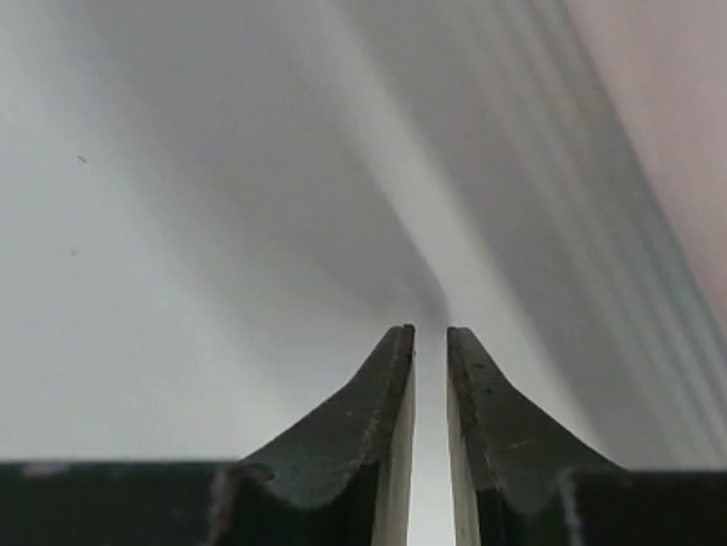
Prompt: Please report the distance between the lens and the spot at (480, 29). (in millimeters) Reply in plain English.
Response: From where the picture was taken, the spot at (480, 29) is about 137 millimeters away.

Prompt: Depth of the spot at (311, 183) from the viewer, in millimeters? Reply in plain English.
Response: In camera coordinates, the spot at (311, 183) has a depth of 150 millimeters.

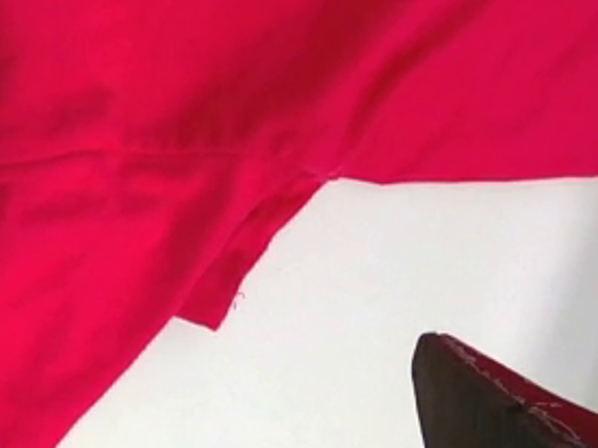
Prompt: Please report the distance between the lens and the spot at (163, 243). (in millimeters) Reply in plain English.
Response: From where the picture was taken, the spot at (163, 243) is about 291 millimeters away.

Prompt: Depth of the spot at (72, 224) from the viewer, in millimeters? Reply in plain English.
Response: In camera coordinates, the spot at (72, 224) has a depth of 264 millimeters.

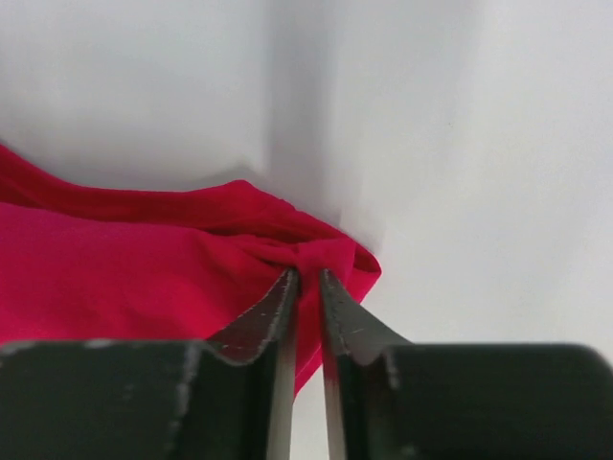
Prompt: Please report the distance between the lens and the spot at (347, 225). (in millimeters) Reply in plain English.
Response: From where the picture was taken, the spot at (347, 225) is about 179 millimeters away.

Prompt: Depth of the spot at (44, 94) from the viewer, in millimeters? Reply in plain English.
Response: In camera coordinates, the spot at (44, 94) has a depth of 163 millimeters.

